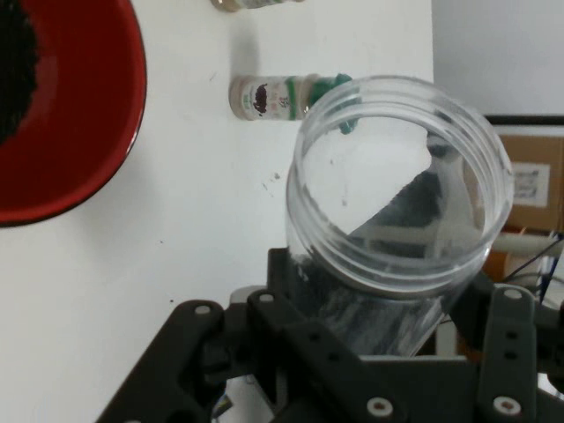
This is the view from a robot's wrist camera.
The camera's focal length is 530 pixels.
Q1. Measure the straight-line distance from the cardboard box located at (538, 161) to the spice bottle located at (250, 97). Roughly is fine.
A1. 95 cm

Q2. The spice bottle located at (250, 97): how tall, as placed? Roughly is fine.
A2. 9 cm

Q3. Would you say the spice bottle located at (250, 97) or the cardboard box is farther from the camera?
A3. the cardboard box

